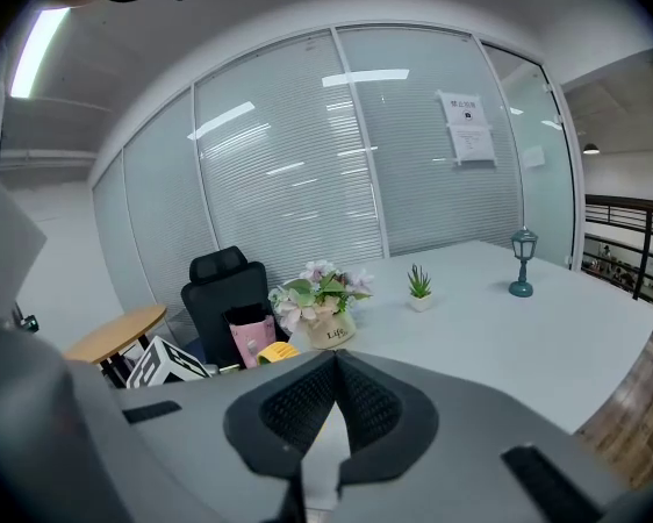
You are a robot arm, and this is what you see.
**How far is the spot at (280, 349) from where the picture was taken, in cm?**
19.9 centimeters

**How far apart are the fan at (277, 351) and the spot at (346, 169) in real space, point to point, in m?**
0.975 meters

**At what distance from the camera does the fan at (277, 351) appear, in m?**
0.195 meters

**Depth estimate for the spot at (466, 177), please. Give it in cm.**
83.7 centimeters

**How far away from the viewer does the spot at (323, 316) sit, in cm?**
35.8 centimeters

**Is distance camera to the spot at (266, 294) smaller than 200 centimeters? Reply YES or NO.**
YES

